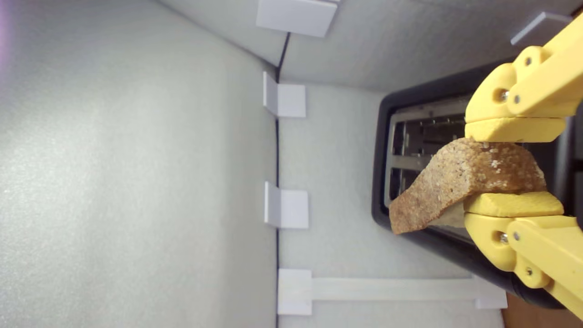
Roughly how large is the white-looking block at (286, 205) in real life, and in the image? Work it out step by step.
True span ≈ 7.2 cm
Edge pixels: (286, 190), (286, 228)
Apparent span = 228 - 190 = 38 px
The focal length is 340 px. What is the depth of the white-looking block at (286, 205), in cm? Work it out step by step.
Distance = focal length × true span / apparent span = 340 × 7.2 / 38 = 64.4 cm
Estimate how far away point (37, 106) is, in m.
0.382
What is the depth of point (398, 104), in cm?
55.5
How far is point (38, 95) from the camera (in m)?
0.386
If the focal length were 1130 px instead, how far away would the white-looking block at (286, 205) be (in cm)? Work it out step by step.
Distance = focal length × true span / apparent span = 1130 × 7.2 / 38 = 214.1 cm
